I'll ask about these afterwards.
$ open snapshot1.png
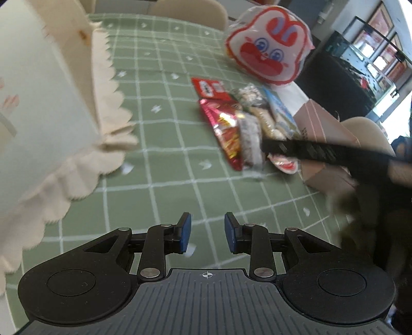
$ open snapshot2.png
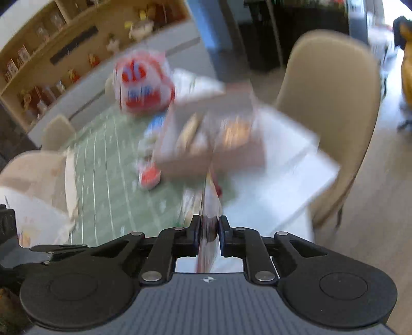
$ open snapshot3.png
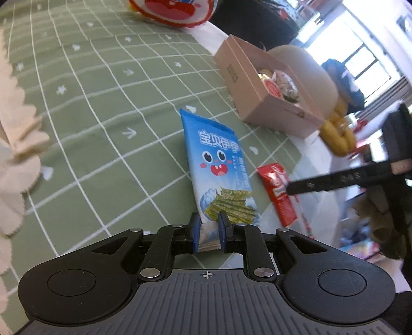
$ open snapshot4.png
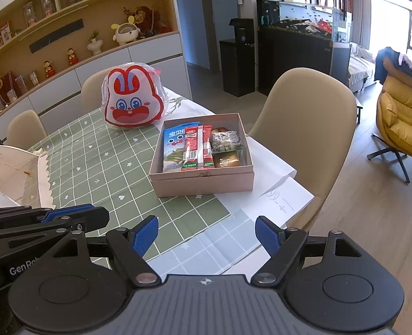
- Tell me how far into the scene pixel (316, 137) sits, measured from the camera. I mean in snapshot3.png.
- 17.8 inches, roughly.
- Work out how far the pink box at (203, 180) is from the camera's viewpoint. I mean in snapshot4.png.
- 15.0 inches, roughly.
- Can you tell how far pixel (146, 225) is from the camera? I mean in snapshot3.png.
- Estimated at 6.3 inches.
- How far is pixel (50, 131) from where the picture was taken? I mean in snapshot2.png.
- Maybe 38.4 inches.
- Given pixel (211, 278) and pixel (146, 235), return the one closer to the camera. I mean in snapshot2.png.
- Pixel (211, 278) is closer to the camera.
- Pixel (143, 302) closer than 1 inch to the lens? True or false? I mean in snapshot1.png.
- false
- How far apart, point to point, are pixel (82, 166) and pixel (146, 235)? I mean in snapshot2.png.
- They're about 16.9 inches apart.
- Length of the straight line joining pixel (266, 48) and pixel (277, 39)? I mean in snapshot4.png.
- Estimated: 9.2 inches.
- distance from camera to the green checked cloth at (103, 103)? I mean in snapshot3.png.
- Somewhere near 7.6 inches.
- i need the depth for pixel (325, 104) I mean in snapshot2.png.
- Around 20.7 inches.
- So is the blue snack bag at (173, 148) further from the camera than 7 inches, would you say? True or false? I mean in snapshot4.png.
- true
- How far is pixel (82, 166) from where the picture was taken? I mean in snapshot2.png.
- Looks like 22.2 inches.
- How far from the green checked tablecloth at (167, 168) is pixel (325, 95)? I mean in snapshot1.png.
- approx 90.9 inches
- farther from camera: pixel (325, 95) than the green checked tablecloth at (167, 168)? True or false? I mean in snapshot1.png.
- true
